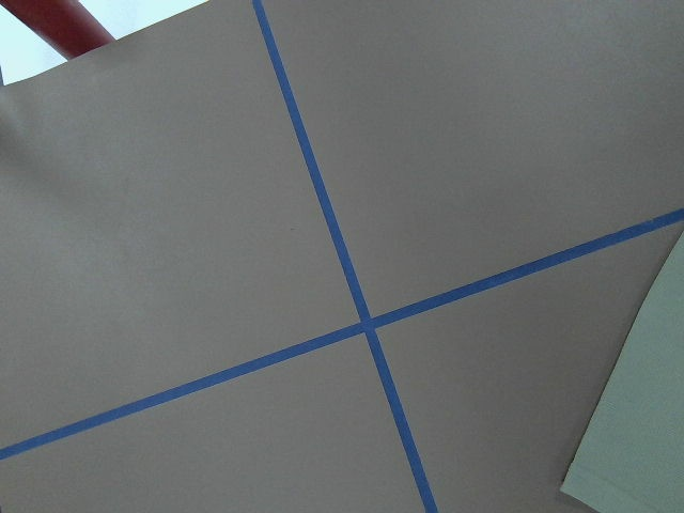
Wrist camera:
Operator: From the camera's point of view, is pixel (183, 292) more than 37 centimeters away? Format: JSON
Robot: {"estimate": true}
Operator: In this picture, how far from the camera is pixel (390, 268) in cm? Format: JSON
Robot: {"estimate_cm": 46.6}
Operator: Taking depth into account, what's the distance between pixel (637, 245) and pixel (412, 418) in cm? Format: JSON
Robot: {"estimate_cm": 25.0}
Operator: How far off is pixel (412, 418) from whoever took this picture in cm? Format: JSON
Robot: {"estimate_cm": 43.9}
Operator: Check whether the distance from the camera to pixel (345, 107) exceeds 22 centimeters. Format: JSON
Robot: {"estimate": true}
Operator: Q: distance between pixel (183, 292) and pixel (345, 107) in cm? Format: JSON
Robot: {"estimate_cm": 24.7}
